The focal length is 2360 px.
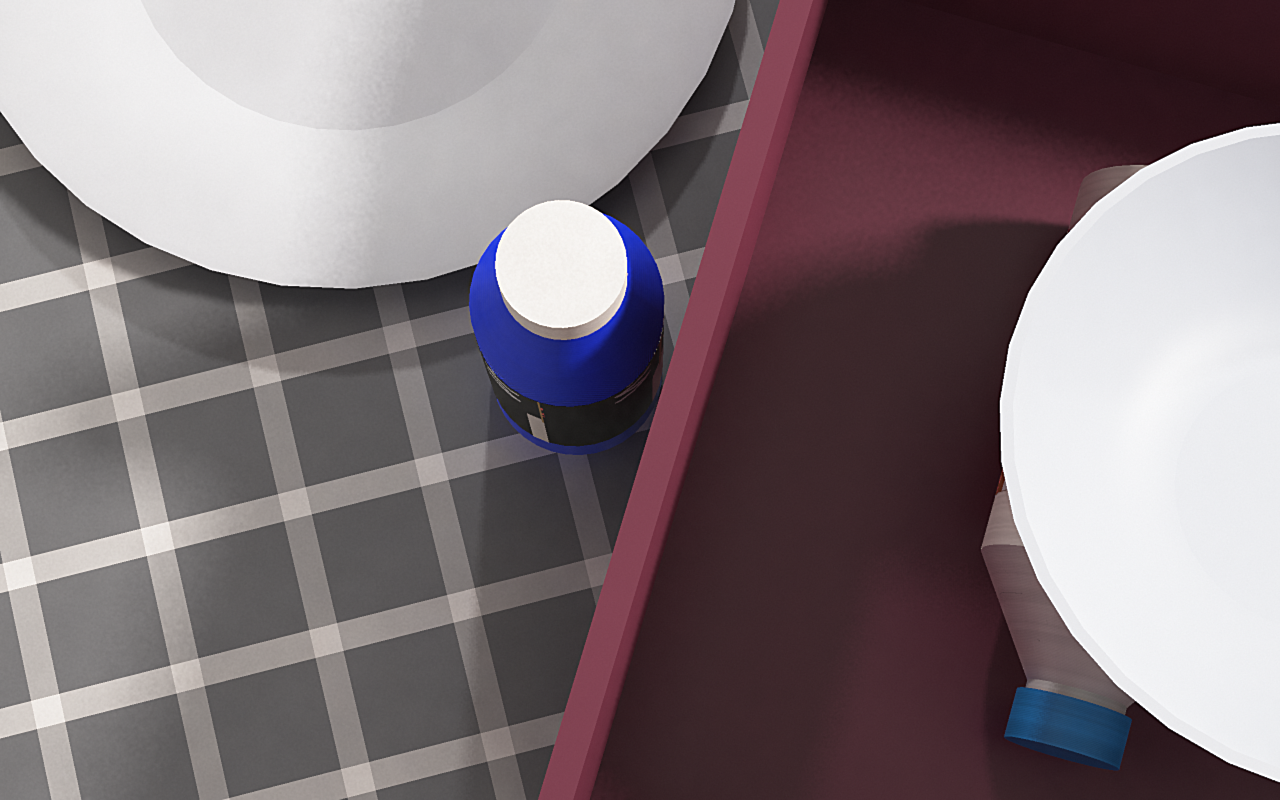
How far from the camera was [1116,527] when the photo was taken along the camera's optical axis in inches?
22.27

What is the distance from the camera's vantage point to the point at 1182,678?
543 millimetres

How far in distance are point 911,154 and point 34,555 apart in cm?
26.9

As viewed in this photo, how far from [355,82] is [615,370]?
15.3 centimetres

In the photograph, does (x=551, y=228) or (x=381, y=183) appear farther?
(x=381, y=183)

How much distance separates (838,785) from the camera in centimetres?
63.5

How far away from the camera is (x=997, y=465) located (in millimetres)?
651

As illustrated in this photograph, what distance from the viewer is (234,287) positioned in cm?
66.4

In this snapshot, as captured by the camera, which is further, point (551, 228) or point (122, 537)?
point (122, 537)

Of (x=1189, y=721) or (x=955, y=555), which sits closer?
(x=1189, y=721)

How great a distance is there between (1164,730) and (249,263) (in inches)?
11.02

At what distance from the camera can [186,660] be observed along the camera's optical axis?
645 millimetres

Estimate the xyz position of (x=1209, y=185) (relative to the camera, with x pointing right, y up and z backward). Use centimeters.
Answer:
(13.8, 5.2, -57.2)

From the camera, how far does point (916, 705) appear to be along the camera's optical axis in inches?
25.14

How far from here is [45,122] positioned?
0.658 meters

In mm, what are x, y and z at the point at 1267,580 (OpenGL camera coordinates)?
(151, -43, -566)

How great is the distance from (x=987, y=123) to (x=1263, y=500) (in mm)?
150

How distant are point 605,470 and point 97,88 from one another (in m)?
0.179

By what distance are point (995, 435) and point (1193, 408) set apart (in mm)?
81

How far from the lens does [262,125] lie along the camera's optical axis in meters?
0.668

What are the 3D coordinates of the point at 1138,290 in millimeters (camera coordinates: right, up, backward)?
(122, 27, -576)
